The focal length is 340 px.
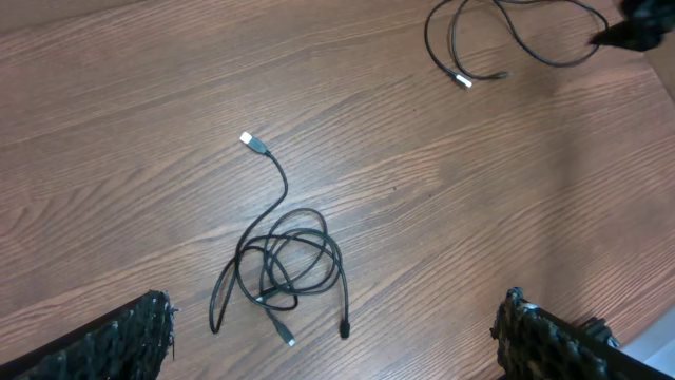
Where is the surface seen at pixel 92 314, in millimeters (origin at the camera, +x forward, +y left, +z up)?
(429, 312, -156)

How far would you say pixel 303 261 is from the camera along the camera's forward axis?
0.490 meters

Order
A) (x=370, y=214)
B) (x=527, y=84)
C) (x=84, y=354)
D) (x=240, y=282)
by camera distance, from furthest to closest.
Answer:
1. (x=527, y=84)
2. (x=370, y=214)
3. (x=240, y=282)
4. (x=84, y=354)

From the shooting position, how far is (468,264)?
0.535 meters

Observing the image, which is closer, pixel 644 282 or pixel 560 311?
pixel 560 311

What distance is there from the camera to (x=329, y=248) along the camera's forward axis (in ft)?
1.648

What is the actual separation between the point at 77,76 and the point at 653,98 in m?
1.020

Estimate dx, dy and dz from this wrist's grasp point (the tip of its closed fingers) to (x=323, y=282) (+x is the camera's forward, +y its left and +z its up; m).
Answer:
(0.391, 0.021, -0.097)

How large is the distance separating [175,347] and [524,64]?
0.736 metres

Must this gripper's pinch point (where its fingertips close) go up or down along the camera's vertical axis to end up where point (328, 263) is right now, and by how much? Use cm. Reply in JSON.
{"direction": "down", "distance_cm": 7.2}

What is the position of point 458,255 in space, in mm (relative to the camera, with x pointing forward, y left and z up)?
(534, -186, -102)

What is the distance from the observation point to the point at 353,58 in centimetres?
57.2

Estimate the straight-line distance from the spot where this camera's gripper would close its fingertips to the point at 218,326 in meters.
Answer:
0.416

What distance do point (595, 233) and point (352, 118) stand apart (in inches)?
18.29

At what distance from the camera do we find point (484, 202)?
1.842 feet

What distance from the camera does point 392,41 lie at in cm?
59.3

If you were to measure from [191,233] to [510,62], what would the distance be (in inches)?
24.42

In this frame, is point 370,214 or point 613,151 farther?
point 613,151

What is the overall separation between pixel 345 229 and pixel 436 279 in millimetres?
158

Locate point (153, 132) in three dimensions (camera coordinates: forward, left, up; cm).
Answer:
(48.9, 26.6, 8.3)

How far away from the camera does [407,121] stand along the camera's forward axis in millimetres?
566

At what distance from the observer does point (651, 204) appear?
623 mm

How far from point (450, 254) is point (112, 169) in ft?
1.665

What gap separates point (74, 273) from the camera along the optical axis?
1.426 feet

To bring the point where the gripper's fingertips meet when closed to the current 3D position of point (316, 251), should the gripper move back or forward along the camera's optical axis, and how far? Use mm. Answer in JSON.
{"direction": "forward", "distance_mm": 401}

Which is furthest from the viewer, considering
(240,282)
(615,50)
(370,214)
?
(615,50)
